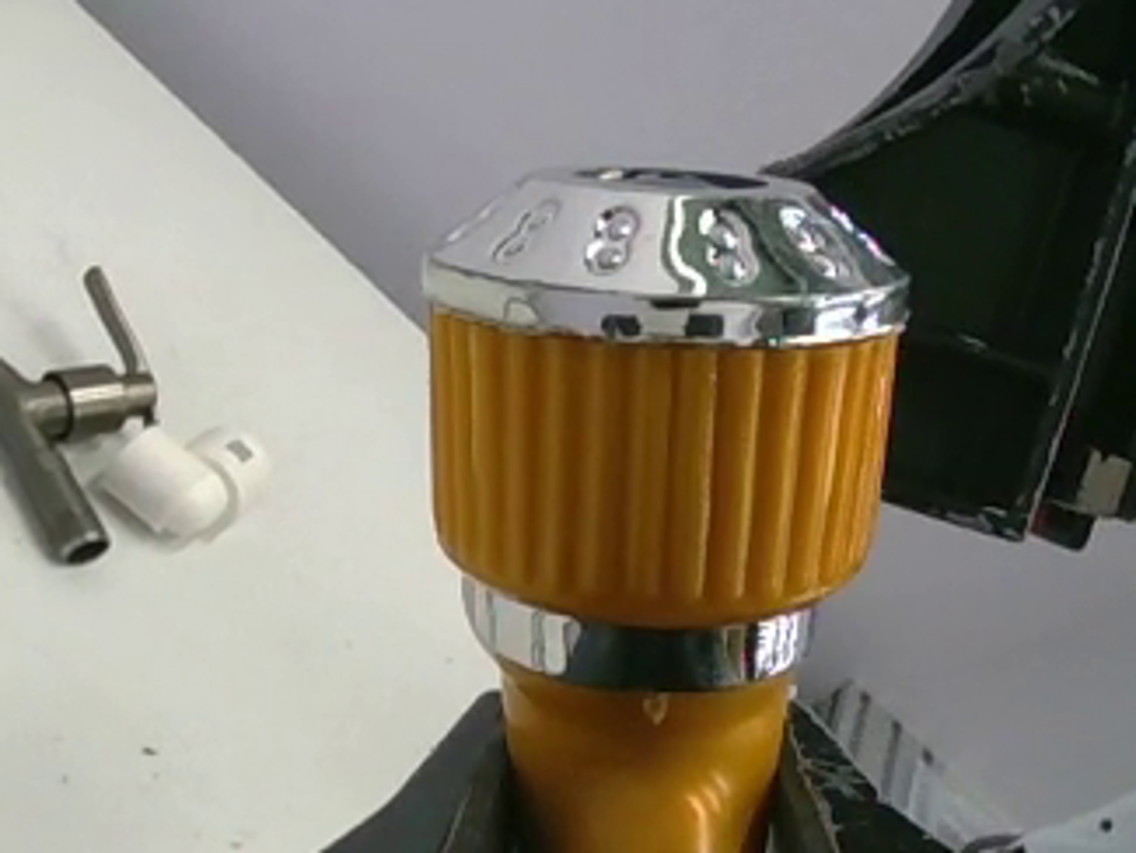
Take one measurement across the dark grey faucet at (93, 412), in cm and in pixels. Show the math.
Actual size: about 7.1 cm
Edge pixels: (0, 457), (155, 384)
Size in the image = sqrt((155 - 0)^2 + (457 - 384)^2) = 171 px
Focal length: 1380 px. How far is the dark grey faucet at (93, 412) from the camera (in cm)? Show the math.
Depth = focal length * actual size / size in the image = 1380 * 7.1 / 171 = 57.3 cm
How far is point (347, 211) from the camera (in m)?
0.854
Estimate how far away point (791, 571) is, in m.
0.114
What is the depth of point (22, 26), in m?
0.739
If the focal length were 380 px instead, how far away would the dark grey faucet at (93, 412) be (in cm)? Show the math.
Depth = focal length * actual size / size in the image = 380 * 7.1 / 171 = 15.8 cm
